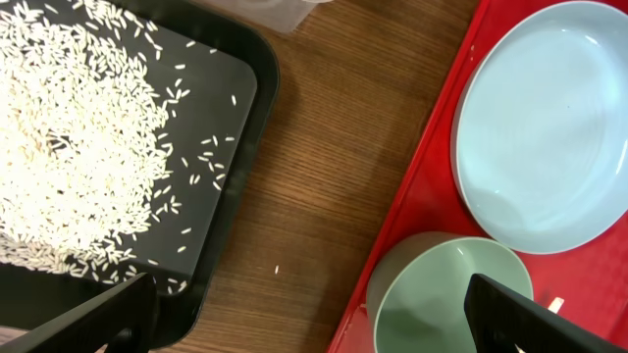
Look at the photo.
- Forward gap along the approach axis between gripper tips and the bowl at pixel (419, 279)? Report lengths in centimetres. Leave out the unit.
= 11.9
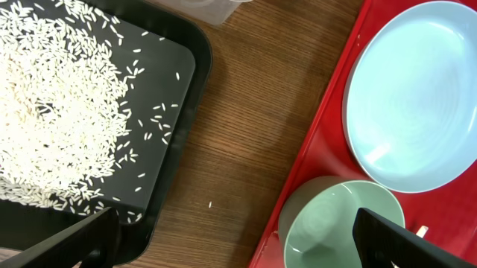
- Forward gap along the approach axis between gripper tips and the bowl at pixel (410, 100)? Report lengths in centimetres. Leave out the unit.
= 16.7
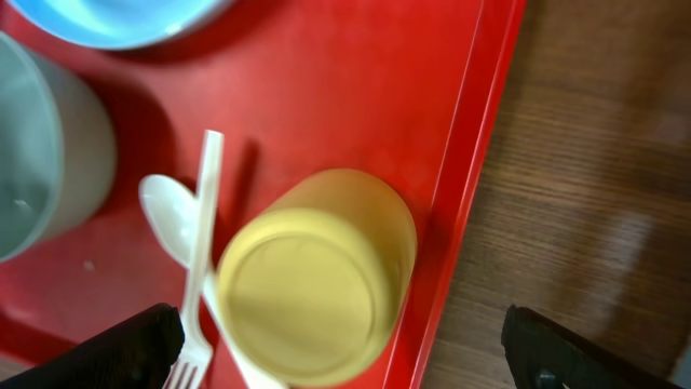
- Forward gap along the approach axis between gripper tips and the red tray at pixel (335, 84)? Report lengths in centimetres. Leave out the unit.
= 11.3
